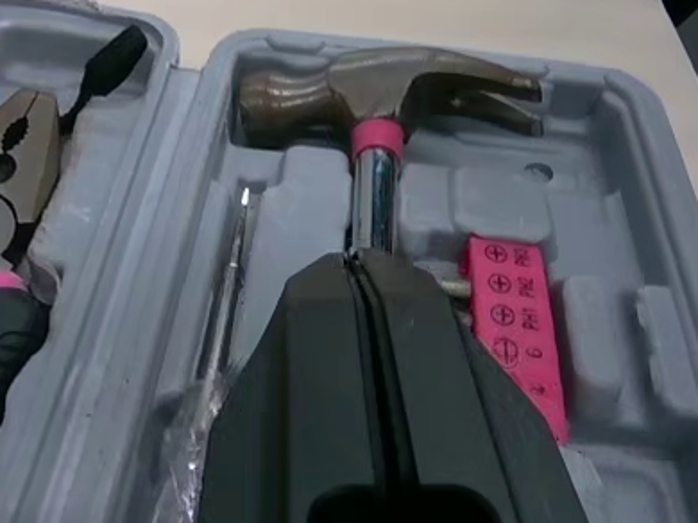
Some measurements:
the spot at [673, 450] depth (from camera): 13.8cm
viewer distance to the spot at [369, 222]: 15.3cm
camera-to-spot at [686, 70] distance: 22.0cm
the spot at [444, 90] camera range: 17.9cm
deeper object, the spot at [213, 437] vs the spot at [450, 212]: The spot at [450, 212]
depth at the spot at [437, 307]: 7.6cm
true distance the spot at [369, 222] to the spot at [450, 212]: 1.9cm
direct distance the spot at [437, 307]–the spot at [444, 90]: 11.4cm
